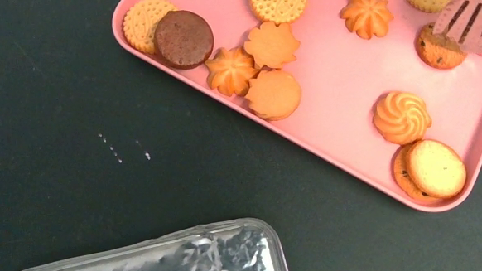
Question: Is the measured width of the orange cookie at <272, 45> above 2.2cm? Yes or no?
Answer: Yes.

Question: Pretend the robot grabs the dark brown cookie at <182, 38> and brings it to the pink tray at <348, 68>. Does the gripper carry it left or right in the frame?
Answer: Right.

Question: if the fingers only open to 2cm, is the dark brown cookie at <182, 38> too wide for them? Yes or no?
Answer: Yes.

Question: Which direction, right or left, would a robot push the orange cookie at <272, 45> to get it to the dark brown cookie at <182, 38>?
Answer: Left.

